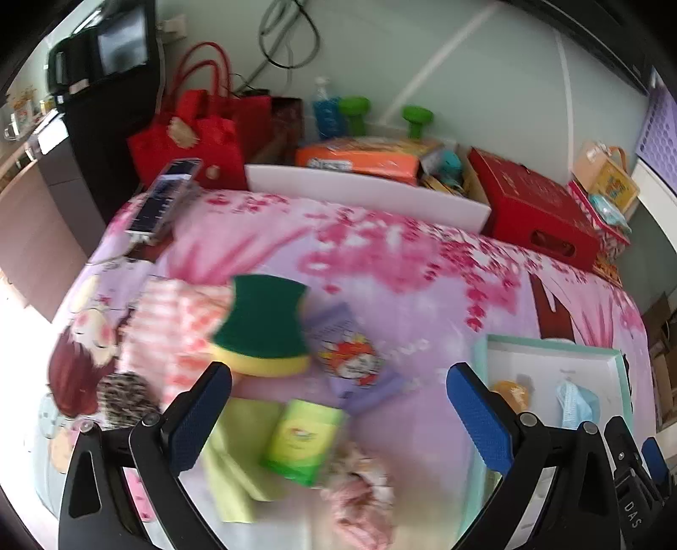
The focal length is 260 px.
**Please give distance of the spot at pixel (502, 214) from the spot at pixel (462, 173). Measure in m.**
0.160 m

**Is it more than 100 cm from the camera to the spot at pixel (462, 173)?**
Nope

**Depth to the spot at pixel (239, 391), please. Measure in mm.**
208 mm

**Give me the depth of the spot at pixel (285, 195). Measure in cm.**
40.6 cm

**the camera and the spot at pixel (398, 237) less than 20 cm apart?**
Nope

